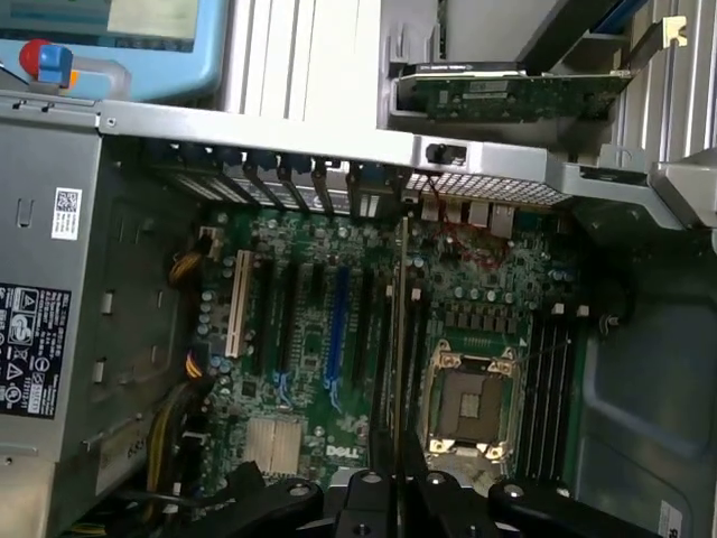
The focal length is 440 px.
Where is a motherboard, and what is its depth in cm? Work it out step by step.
Location: (295, 333)
Edge pixels: (193, 349), (570, 343)
Span in pixels = √((570 − 193)² + (349 − 343)²) = 377 px
True span ≈ 31.0 cm
Distance from the camera = focal length × true span / span in pixels = 440 × 31.0 / 377 = 36.2 cm
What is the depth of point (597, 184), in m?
0.234
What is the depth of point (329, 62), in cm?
39.4
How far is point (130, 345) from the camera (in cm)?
27.5
